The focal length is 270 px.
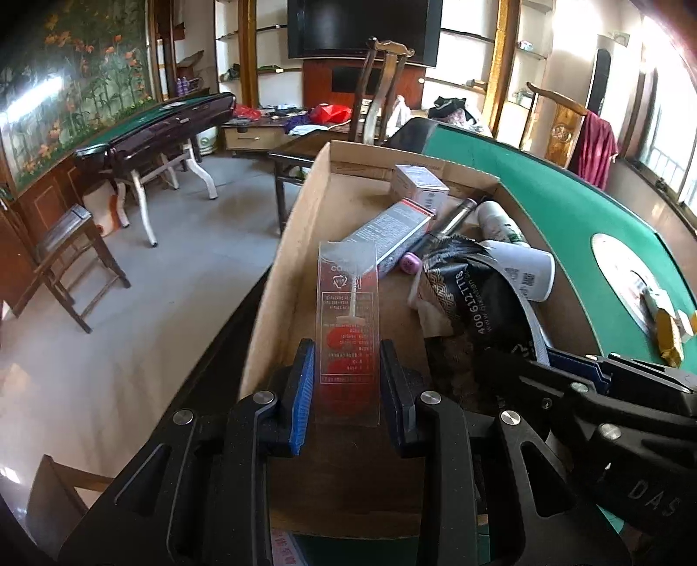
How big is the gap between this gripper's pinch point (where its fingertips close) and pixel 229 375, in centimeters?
6.9

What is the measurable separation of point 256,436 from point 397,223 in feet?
0.496

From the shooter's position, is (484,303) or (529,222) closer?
(484,303)

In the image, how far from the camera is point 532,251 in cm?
14.1

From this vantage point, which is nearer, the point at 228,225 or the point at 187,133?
the point at 187,133

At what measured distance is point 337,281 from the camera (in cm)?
12.9

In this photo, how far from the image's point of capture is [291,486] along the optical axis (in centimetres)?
9.8

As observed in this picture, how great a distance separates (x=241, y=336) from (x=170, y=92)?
328.6cm

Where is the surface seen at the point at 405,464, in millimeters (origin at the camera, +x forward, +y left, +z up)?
(105, -29, -86)

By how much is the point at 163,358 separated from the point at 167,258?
65.6 centimetres

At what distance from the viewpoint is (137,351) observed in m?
0.908

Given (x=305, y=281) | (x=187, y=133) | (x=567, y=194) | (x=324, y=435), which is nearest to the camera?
(x=324, y=435)

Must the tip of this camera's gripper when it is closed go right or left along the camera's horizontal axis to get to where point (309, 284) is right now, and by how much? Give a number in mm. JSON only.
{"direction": "left", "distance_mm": 23}

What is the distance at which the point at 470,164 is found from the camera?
38.3 cm

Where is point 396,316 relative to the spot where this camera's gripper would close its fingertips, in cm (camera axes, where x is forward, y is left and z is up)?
(2.7, -3.1, 1.6)

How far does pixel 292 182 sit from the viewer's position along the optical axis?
1144 mm

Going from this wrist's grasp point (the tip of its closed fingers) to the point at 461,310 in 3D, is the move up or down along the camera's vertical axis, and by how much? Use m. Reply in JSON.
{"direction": "up", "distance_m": 0.024}

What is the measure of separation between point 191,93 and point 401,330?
3333 mm

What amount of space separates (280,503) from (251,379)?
65 mm

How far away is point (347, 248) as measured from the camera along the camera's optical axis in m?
0.135

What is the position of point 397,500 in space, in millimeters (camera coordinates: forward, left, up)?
(94, -25, -101)

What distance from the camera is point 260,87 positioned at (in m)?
2.051

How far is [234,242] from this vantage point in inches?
54.47

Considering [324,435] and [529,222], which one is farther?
[529,222]

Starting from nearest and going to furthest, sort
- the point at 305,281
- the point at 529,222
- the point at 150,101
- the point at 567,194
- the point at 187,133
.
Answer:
the point at 305,281 → the point at 529,222 → the point at 567,194 → the point at 187,133 → the point at 150,101

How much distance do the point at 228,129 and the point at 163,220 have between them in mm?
1157

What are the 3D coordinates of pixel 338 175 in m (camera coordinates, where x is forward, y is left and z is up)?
(0.272, 0.007, 0.118)
